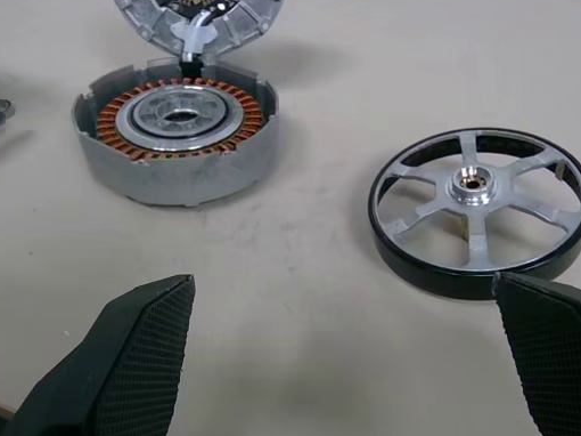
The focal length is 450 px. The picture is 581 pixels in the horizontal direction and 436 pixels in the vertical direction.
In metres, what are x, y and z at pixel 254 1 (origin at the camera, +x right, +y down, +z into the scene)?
(-0.019, -0.114, 0.245)

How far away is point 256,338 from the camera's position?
15.5cm

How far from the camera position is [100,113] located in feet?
0.74

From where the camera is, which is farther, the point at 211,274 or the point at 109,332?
the point at 211,274

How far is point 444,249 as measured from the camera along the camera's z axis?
181 mm

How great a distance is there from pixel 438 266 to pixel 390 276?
2.0cm

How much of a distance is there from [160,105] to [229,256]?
9.1 centimetres

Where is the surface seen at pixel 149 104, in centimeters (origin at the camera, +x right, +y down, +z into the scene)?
(-6.9, -5.5, 22.4)

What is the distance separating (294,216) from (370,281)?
0.05 metres

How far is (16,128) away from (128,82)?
0.07m

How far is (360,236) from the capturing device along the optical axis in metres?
0.19

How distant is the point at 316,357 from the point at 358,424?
2.5cm

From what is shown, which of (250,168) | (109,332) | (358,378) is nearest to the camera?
(109,332)

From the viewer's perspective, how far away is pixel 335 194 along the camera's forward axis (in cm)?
21.1

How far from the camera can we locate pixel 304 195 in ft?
0.69

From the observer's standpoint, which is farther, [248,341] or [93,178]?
[93,178]

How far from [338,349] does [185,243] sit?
0.256 feet

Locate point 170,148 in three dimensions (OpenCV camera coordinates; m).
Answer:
(-0.052, -0.030, 0.201)

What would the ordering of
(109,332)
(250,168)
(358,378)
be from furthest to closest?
(250,168), (358,378), (109,332)

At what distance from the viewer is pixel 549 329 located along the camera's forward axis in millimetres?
79

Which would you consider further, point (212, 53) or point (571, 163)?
point (212, 53)

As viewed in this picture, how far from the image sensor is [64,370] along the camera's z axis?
6.2cm

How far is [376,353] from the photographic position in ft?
0.49
